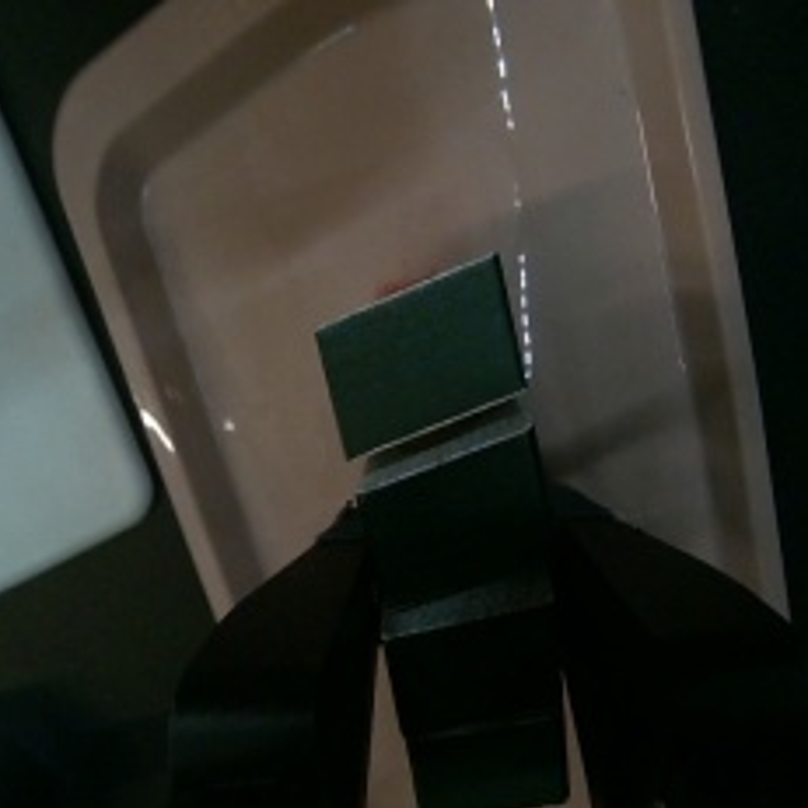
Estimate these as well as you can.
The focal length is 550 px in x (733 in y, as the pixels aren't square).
Input: The pink tray vs the dark green sushi roll, which is nearer the lens?
Output: The dark green sushi roll
Input: Give me a length estimate for the dark green sushi roll.
Output: About 3.4 cm
